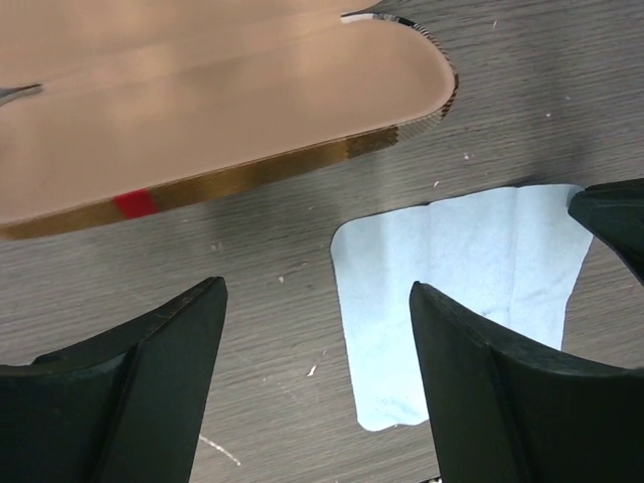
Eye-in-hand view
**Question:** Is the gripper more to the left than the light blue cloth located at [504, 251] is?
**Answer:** Yes

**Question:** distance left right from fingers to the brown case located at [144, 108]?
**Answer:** Looks like 6.6 centimeters left.

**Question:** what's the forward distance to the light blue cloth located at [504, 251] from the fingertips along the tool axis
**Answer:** Around 4.8 centimeters to go.

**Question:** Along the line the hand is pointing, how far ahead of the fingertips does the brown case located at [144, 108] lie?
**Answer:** The brown case located at [144, 108]: 5.2 centimeters.

